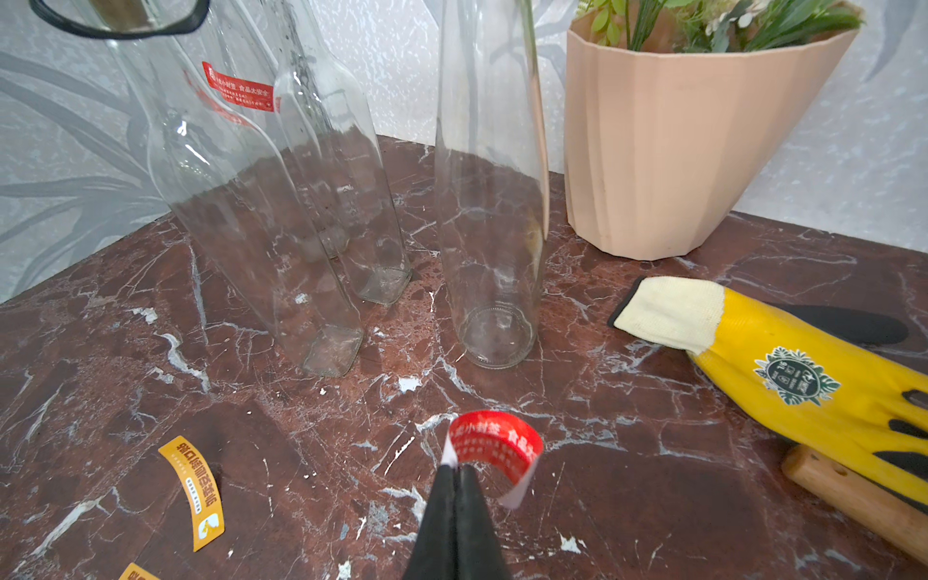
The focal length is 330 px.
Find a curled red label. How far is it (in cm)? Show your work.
Location: (494, 442)
Opposite edges: (447, 433), (533, 472)
Size in pixels = sqrt((533 - 447)**2 + (472 - 433)**2) = 94 px
Real size ~ 3.1 cm
Depth = focal length * real size / size in pixels = 330 * 3.1 / 94 = 10.9 cm
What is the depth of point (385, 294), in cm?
34.1
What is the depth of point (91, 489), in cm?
26.0
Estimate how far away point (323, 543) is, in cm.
21.9
